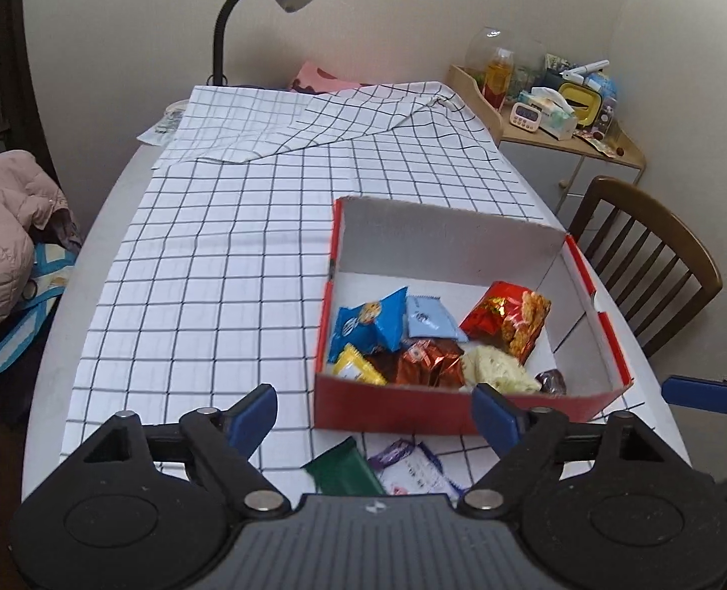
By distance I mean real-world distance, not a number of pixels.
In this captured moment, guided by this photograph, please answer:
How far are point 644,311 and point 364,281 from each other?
2.955 feet

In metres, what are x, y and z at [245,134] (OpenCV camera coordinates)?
(-0.236, -0.319, 0.672)

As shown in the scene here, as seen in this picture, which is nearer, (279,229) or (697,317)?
(279,229)

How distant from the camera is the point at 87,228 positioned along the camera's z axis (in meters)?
1.068

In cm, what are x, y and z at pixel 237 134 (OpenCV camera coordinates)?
(-25.1, -31.8, 67.0)

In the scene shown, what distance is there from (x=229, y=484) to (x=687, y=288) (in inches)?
43.94

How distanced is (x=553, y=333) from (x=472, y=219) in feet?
0.577

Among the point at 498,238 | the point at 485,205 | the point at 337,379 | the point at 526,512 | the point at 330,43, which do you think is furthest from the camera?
the point at 330,43

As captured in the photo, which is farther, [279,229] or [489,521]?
[279,229]

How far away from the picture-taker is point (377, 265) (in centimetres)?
45.5

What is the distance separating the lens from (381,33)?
0.841 m

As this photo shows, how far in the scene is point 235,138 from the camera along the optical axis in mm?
655

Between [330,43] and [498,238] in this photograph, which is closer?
[498,238]

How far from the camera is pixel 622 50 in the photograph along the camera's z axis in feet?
2.788

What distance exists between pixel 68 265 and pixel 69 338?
60.2 cm

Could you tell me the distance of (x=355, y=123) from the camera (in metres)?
0.752

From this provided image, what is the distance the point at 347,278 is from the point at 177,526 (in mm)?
414

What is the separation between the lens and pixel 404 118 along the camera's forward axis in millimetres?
764

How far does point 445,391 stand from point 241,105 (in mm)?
752

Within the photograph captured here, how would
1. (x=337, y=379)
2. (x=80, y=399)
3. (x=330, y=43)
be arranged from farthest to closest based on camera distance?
(x=330, y=43) > (x=80, y=399) > (x=337, y=379)

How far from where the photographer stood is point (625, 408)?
0.371 metres

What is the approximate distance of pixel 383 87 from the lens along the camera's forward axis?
837 millimetres

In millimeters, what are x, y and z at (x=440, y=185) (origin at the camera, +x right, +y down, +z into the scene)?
(135, -193, 632)
